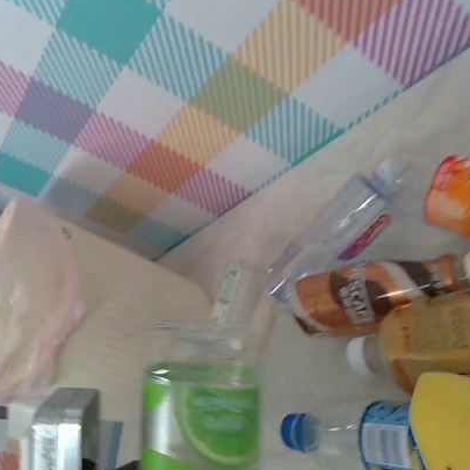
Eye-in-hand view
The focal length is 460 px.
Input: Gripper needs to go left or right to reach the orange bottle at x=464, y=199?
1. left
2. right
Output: 2
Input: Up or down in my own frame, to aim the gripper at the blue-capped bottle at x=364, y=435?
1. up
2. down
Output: 2
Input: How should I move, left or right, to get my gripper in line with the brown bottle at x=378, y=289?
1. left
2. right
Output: 2
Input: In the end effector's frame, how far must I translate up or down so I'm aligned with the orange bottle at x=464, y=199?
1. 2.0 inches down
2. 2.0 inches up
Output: 1
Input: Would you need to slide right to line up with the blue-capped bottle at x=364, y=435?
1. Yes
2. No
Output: 1
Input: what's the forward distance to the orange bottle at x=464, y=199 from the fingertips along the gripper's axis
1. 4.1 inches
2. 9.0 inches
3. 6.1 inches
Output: 2
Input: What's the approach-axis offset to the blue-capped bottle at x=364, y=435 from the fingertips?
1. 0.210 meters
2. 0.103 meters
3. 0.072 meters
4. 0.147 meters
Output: 4
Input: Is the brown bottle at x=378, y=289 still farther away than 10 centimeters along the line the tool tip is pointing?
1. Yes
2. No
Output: 1
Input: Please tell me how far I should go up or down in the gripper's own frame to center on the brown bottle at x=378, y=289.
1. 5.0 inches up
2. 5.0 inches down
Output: 2
